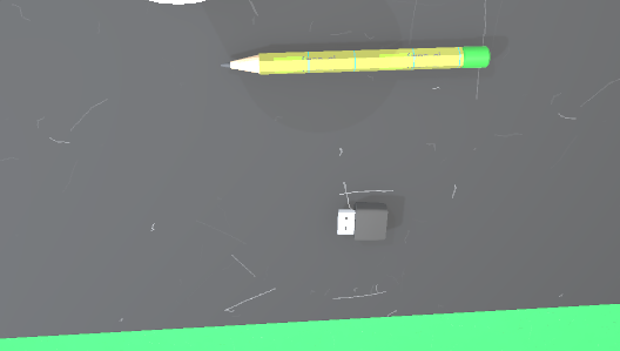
Q1. does the plug at pixel (364, 221) sit further than 200 mm away from the lens
Yes or no?
A1. yes

Q2. Based on this photo, what's the distance between the pencil at pixel (364, 60) and the plug at pixel (364, 221)?
A2. 89 mm

Q3. If I drew a straight line from the surface at (80, 292) to the surface at (32, 283), how long would it be?
A3. 27 mm

